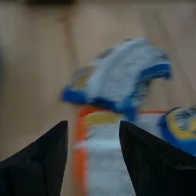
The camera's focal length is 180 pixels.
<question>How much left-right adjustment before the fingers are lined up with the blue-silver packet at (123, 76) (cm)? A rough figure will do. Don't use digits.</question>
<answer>Four centimetres to the right.</answer>
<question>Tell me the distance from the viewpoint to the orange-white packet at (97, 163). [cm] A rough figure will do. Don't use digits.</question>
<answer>Nineteen centimetres.</answer>
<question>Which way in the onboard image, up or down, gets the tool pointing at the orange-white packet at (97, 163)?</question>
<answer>Down.</answer>
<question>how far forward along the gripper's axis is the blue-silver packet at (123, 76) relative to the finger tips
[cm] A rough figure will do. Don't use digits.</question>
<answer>Ten centimetres.</answer>
